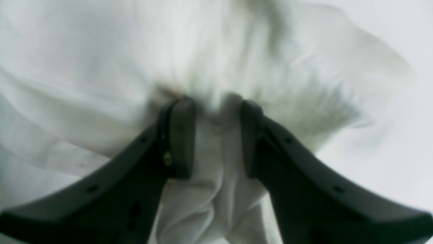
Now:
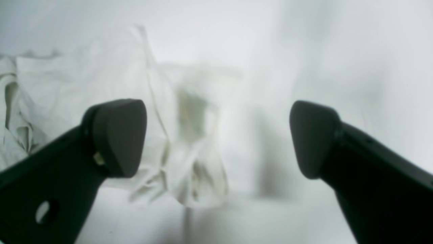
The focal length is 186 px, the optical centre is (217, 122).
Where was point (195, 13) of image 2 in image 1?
out of view
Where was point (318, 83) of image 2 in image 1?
out of view
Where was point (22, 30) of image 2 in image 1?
out of view
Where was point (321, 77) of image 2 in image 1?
out of view
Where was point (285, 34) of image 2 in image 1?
out of view
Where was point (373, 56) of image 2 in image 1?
out of view
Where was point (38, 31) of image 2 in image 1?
out of view
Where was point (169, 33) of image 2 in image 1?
out of view
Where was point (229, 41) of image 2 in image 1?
out of view
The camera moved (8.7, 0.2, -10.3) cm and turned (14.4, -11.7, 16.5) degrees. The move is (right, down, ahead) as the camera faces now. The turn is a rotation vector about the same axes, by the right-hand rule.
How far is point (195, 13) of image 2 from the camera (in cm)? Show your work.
Match in image 1: out of view, so can't triangulate
Depth by eye ~ 22.8 cm
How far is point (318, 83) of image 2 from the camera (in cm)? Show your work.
Match in image 1: out of view, so can't triangulate
Depth by eye ~ 19.6 cm
